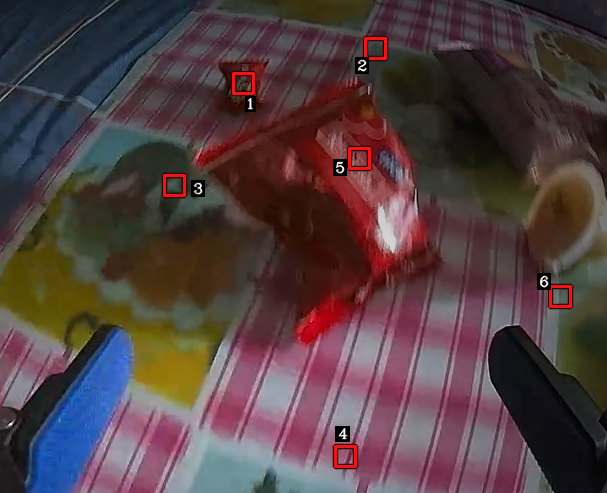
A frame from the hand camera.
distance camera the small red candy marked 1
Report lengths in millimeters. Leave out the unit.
210
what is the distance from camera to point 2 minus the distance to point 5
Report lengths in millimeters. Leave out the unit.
116
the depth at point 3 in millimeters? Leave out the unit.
195
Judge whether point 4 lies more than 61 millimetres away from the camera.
Yep
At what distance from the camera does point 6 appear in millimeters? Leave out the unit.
167
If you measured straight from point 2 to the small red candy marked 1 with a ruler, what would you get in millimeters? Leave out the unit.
104
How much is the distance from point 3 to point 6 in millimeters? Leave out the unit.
189
